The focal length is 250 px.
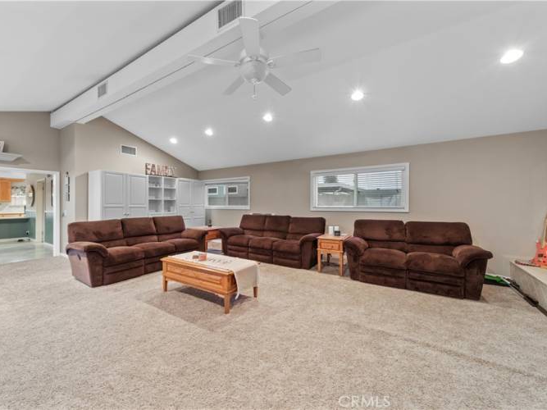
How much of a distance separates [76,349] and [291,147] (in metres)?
4.96

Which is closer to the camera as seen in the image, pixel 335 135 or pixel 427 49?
pixel 427 49

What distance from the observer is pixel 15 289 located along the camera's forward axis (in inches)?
136

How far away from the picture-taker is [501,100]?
363 centimetres

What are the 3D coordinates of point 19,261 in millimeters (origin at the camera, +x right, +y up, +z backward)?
(-5406, -1190, -5073)

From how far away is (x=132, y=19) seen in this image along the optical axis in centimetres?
263

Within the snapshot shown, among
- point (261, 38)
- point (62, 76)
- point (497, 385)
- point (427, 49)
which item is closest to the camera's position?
point (497, 385)

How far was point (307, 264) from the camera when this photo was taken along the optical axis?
4.83 m

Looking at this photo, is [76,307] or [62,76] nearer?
[76,307]

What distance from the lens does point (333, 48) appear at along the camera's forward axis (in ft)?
10.0

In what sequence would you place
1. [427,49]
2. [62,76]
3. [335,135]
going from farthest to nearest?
[335,135] > [62,76] > [427,49]

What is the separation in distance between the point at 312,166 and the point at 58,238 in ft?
20.6

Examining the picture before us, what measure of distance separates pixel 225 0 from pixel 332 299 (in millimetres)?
3638

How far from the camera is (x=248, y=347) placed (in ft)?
7.16

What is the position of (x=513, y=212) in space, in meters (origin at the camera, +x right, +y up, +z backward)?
(3.79, -0.12, -4.26)

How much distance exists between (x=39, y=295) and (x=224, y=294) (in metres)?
2.60

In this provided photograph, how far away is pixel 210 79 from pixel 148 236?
10.4 ft

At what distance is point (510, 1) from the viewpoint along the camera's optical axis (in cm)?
234

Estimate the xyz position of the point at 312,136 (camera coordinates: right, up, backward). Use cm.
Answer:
(76, 140, -524)

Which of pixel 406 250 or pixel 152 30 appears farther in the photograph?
pixel 406 250

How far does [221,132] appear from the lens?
5642 mm

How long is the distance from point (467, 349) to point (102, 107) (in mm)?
6069

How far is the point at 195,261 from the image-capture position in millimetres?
3293
